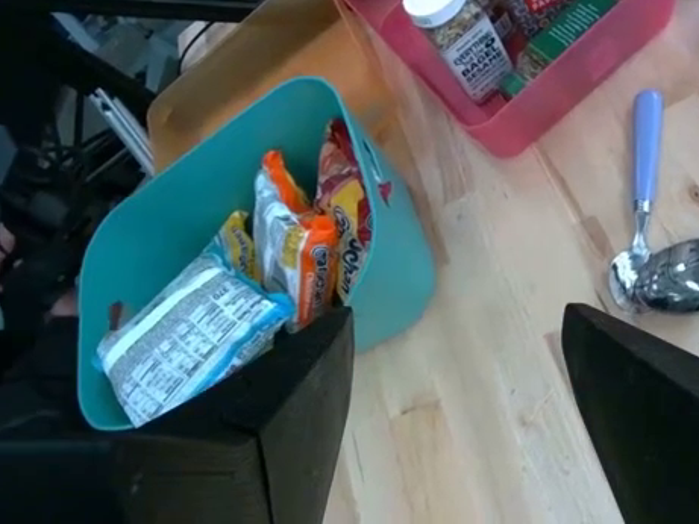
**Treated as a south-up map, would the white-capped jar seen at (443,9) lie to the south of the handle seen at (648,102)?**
yes

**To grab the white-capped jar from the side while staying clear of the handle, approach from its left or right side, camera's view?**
left

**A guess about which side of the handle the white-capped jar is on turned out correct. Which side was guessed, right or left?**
left

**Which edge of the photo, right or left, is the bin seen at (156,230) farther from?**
right

